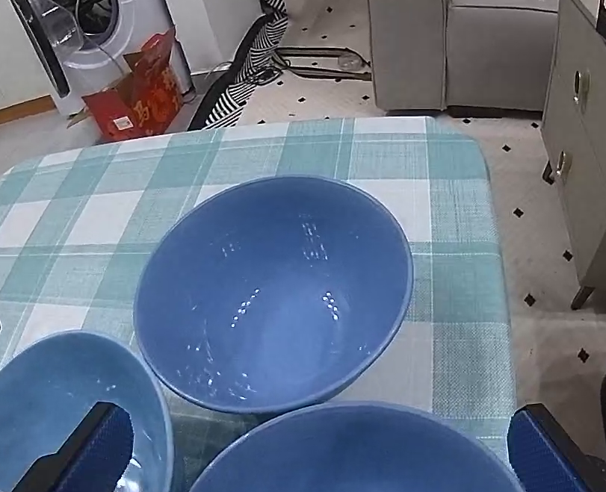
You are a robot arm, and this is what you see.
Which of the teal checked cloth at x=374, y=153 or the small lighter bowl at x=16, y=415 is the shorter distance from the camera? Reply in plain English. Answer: Closer: the small lighter bowl
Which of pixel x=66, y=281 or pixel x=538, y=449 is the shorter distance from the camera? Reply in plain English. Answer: Closer: pixel x=538, y=449
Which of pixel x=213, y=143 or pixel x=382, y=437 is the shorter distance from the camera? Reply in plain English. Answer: Closer: pixel x=382, y=437
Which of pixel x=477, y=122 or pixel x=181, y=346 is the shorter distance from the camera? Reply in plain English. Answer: Closer: pixel x=181, y=346
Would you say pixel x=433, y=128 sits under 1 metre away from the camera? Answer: yes
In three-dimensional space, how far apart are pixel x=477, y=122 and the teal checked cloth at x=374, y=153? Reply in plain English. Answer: Looks like 0.843 metres.
